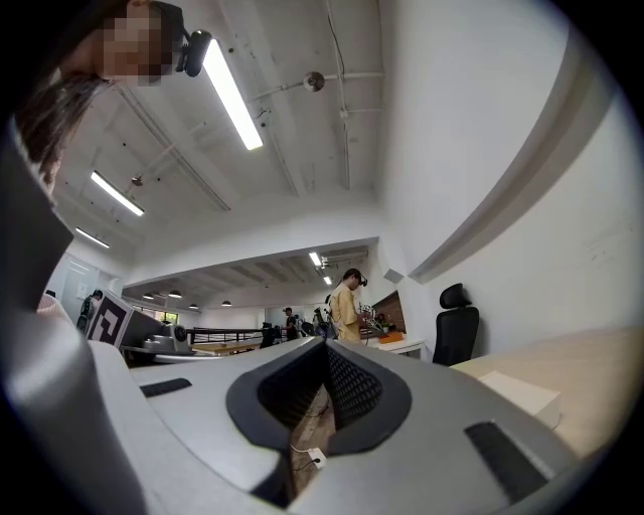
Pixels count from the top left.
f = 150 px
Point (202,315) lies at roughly 18.7 ft from the camera.
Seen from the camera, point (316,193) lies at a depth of 8.9 ft.
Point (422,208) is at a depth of 3.9 ft.
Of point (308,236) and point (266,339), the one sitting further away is point (266,339).
